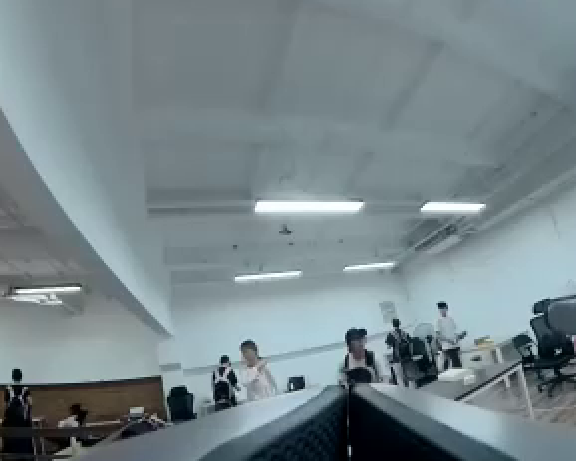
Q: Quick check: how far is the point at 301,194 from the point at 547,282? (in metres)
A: The distance is about 4.59 metres.
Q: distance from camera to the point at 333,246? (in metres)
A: Close to 6.57 metres.
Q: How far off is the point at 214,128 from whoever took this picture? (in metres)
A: Close to 3.10 metres.
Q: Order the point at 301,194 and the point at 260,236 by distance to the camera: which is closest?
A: Looks like the point at 301,194.
